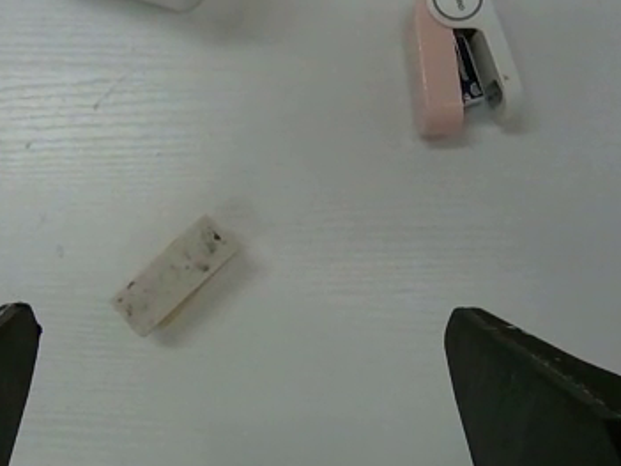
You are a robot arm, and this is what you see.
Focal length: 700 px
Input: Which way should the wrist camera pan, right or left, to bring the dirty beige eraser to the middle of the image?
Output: left
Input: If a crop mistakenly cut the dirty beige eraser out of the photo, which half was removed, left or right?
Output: left
